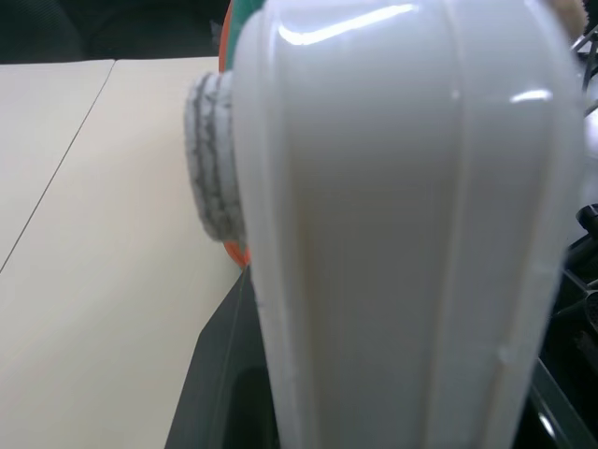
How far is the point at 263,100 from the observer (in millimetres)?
50

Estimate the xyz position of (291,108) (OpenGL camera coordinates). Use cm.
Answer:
(-0.1, 1.6, -5.0)

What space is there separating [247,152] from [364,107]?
0.057ft

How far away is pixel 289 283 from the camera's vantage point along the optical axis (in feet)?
0.183

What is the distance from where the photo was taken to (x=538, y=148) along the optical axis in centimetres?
5.0

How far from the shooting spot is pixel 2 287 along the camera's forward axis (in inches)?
13.03

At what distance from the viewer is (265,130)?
50mm

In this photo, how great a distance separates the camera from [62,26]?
0.841m

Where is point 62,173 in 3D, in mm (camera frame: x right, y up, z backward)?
(-282, 63, -434)

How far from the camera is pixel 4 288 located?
33.0 cm

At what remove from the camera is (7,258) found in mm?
352

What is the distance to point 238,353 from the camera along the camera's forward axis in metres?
0.060

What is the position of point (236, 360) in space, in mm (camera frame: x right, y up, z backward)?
(-10, -22, -59)

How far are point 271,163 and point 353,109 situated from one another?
1.3cm
